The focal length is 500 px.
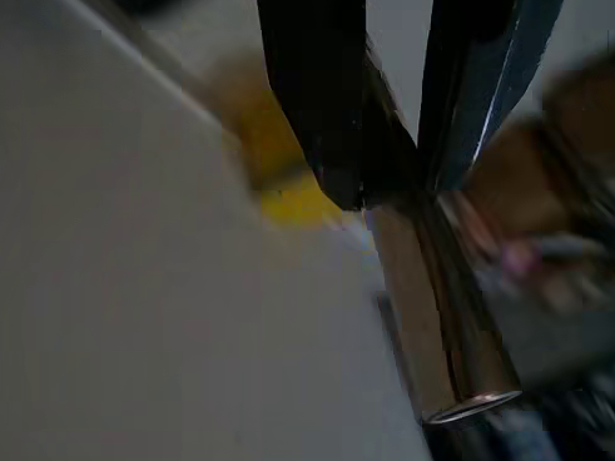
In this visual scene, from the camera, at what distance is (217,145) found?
92.3 centimetres

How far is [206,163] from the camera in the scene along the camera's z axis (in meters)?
0.86

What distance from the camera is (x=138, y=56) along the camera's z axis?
82.7cm

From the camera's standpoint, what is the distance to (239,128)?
3.386ft

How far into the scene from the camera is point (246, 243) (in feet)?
2.78

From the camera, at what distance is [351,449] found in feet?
2.75
